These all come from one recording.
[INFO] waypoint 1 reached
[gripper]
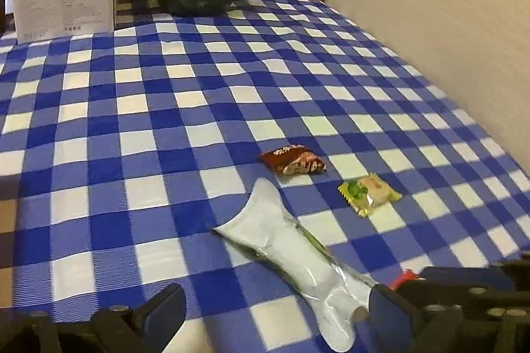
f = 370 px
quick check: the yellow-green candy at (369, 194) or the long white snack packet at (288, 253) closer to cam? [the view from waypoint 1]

The long white snack packet.

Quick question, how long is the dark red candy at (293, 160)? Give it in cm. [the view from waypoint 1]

4.5 cm.

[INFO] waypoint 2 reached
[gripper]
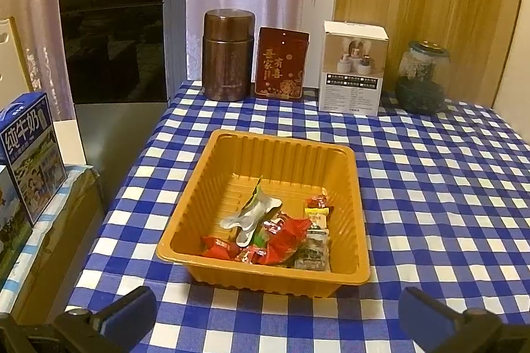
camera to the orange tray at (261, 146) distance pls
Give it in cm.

56.1 cm.

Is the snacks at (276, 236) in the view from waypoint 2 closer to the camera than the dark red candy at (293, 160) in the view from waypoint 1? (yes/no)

No.

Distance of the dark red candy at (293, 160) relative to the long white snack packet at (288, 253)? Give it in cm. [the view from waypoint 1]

8.2 cm.

